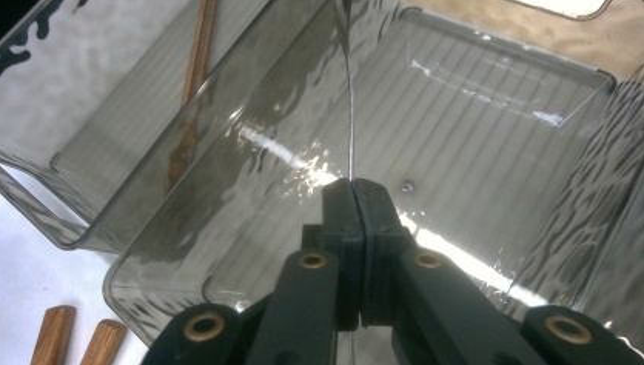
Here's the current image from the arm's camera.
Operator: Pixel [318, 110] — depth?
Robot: 22.7cm
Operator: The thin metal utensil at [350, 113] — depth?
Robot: 22.7cm
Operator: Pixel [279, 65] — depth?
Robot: 17.7cm
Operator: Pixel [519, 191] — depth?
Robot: 19.4cm
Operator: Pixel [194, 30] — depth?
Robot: 28.6cm
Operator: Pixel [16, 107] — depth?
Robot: 23.1cm
